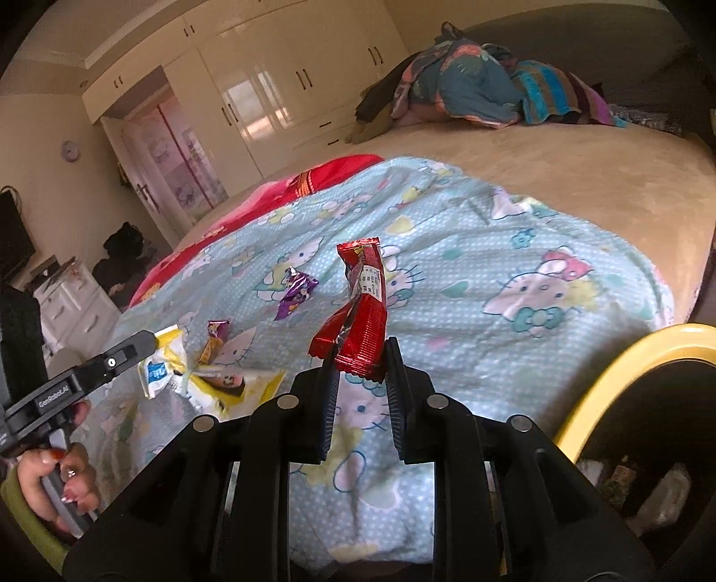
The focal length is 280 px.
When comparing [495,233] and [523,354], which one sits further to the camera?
[495,233]

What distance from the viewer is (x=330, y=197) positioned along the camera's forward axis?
567mm

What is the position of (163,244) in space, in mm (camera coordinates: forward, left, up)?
(2192, 1903, 401)

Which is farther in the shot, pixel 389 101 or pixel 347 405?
pixel 389 101

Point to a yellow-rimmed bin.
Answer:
(625, 380)

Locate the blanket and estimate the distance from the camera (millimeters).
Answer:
[513,250], 242 millimeters

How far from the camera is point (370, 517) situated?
0.132 m

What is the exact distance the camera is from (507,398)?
0.490ft

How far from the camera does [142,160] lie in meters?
2.314

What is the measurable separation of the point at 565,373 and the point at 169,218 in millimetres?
3358

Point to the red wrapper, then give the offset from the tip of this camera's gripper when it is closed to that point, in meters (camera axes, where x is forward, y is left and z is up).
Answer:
[365, 313], offset (-0.017, -0.002, 0.025)

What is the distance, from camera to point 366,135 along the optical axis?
1.368m

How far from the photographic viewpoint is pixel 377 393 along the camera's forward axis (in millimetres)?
195

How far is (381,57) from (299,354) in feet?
10.052

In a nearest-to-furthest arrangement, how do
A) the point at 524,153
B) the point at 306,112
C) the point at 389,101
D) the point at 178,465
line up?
the point at 178,465
the point at 524,153
the point at 389,101
the point at 306,112

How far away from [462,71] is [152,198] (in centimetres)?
281.4

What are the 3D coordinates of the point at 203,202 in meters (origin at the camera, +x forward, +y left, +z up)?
(3.094, 2.026, 1.082)

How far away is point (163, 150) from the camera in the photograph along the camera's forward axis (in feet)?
8.327

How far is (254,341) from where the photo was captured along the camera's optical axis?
0.301m

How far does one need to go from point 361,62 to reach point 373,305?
3005 mm
